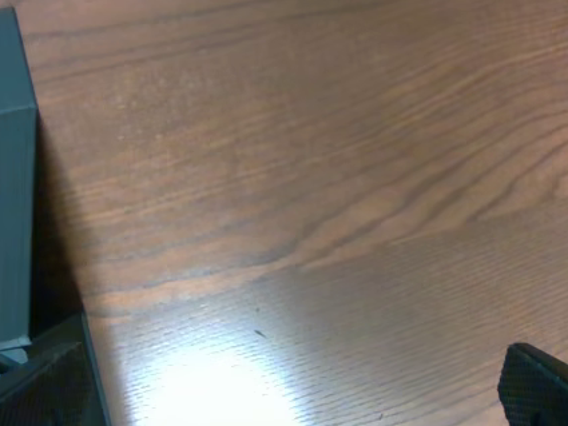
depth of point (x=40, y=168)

About 344 mm.

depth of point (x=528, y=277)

About 360 mm.

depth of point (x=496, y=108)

About 354 mm.

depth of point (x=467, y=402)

About 363 mm.

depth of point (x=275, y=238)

About 352 mm.

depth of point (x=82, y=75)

About 342 mm.

